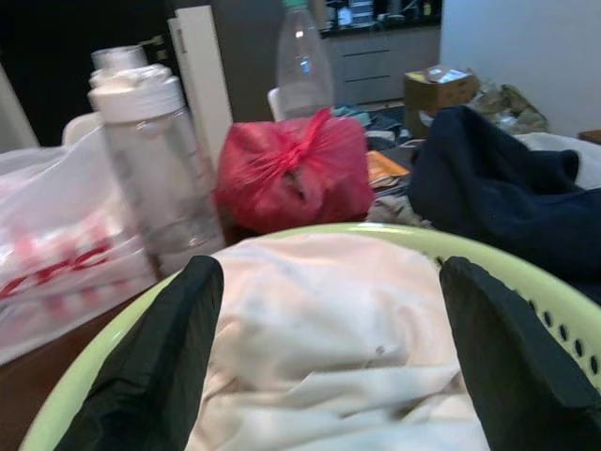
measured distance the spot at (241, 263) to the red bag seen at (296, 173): 18.8 cm
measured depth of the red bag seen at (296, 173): 36.2 cm
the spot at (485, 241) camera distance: 24.9 cm
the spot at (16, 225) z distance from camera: 30.3 cm
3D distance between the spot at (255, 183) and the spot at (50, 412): 24.0 cm
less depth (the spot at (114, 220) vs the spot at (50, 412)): the spot at (50, 412)
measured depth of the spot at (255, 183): 35.6 cm
